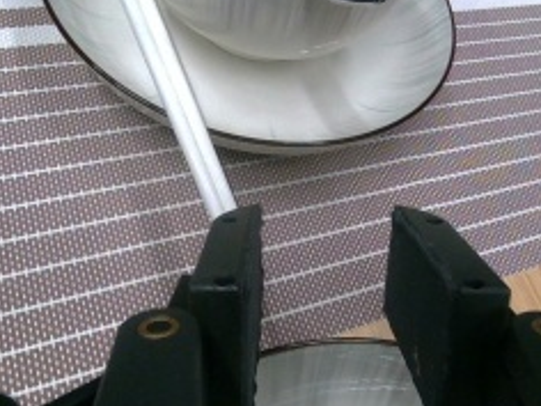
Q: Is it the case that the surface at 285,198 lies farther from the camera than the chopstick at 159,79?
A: yes
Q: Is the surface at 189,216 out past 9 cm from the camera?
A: yes
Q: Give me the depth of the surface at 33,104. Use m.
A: about 0.198 m
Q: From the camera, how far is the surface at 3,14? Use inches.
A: about 8.5 in
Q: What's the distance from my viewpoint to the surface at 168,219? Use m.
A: about 0.185 m
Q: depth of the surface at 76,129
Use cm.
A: about 19.6 cm
